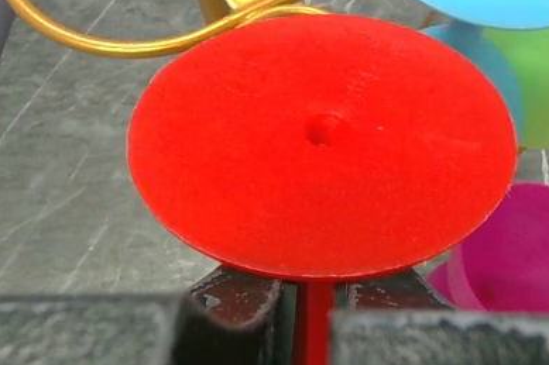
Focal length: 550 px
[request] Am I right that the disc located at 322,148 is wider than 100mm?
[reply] nope
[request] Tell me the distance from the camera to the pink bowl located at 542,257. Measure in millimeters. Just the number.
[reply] 338
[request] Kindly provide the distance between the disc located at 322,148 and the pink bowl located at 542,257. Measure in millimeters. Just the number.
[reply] 272
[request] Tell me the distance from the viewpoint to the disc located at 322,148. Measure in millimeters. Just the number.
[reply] 105
